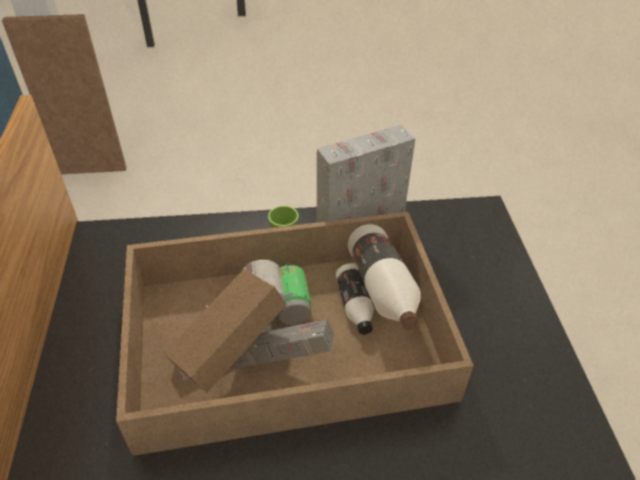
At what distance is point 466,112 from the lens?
344.7cm

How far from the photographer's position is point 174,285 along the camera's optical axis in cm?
131.5

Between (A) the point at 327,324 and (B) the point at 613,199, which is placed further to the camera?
(B) the point at 613,199

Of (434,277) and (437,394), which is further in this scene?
(434,277)

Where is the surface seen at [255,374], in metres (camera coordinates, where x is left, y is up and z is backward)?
(0.124, -0.259, -1.158)

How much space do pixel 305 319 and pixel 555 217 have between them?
6.487 ft

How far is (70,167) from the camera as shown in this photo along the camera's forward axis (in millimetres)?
2989

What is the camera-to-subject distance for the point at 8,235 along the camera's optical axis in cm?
107.9

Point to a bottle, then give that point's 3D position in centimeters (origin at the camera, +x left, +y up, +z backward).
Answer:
(355, 297), at (-7.2, -11.7, -122.2)

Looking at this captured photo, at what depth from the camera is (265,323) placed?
1.075 meters

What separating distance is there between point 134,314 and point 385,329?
500mm

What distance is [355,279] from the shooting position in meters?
1.255

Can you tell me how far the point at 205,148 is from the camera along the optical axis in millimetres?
3183

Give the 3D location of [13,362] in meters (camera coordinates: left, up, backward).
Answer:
(0.543, -0.217, -1.066)

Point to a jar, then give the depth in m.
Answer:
[294, 296], 1.203 m

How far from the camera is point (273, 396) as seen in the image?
3.259 feet

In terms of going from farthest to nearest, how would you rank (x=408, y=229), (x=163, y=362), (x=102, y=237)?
(x=102, y=237)
(x=408, y=229)
(x=163, y=362)

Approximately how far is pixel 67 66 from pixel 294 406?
217.1 centimetres

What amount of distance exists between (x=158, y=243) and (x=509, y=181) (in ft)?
7.238
